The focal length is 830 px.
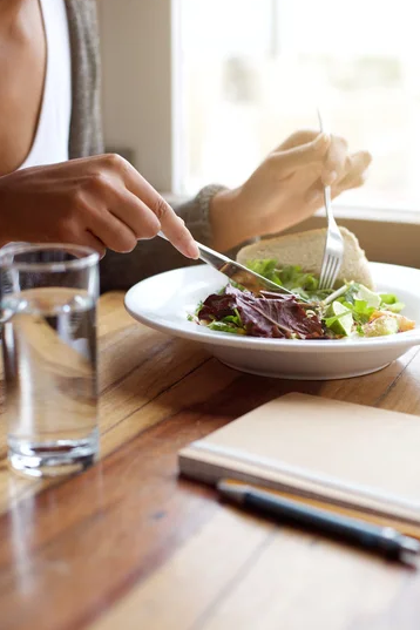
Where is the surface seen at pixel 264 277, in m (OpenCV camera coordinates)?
(0.09, -0.06, 1.30)

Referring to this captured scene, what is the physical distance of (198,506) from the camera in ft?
2.42

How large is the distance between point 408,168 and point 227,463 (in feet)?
9.05

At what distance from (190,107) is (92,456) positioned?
140cm

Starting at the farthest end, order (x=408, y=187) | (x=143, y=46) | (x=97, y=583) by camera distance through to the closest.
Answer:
(x=408, y=187)
(x=143, y=46)
(x=97, y=583)

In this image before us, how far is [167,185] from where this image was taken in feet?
6.69

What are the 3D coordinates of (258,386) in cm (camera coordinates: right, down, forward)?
(6, 9, 105)

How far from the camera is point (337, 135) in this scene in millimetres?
1408

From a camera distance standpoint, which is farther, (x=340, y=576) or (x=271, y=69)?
(x=271, y=69)

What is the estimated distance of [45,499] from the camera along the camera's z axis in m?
0.75

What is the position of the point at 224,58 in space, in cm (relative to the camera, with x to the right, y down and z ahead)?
(4, -64, 208)

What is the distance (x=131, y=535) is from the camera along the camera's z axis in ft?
2.26

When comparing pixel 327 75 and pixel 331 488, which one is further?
pixel 327 75

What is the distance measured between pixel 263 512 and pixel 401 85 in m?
1.74

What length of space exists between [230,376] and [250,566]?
0.46 m

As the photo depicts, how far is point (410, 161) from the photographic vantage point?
3.25 meters

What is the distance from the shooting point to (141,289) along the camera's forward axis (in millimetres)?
1248

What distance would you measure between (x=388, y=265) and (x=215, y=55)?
89 centimetres

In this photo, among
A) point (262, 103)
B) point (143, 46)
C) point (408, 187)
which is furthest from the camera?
point (408, 187)

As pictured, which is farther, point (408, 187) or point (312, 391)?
point (408, 187)

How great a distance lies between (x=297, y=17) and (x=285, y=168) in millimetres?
695

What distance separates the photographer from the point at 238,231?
5.11ft

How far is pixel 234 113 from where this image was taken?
2.44 m
